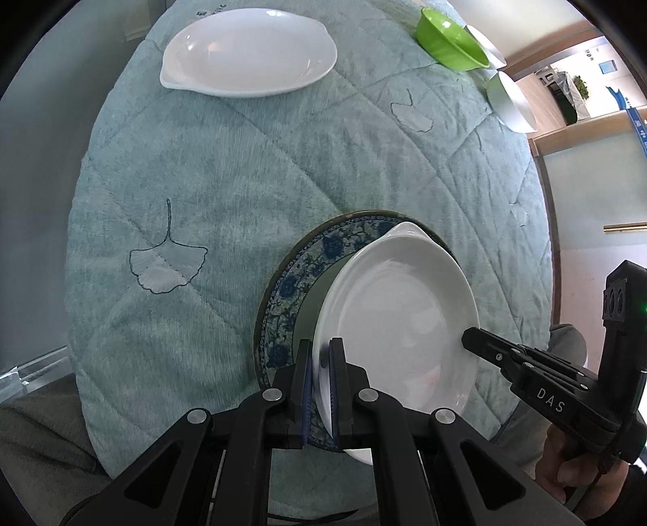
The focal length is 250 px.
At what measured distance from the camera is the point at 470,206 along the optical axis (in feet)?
0.77

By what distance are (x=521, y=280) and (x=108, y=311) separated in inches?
18.31

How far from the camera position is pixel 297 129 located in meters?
0.17

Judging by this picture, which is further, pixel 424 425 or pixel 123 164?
pixel 123 164

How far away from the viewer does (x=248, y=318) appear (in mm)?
164

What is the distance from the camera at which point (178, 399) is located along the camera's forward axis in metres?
0.15

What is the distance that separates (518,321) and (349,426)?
34.3 centimetres

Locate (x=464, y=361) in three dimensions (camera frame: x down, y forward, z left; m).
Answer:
(0.073, 0.183, -0.123)

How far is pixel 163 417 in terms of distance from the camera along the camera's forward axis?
14.1cm

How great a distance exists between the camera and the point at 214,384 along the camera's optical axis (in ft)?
0.51

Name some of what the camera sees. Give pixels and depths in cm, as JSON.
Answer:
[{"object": "blue-patterned plate", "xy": [283, 300], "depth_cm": 15.9}, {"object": "white oval dish", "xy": [400, 320], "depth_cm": 17.3}]

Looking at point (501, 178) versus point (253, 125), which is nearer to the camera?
point (253, 125)

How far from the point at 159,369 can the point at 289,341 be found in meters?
0.10

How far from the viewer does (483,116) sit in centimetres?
26.1

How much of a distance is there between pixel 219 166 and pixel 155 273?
88 mm

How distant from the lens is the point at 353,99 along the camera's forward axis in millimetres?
191

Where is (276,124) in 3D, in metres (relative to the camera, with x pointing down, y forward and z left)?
(-0.121, 0.169, 0.036)
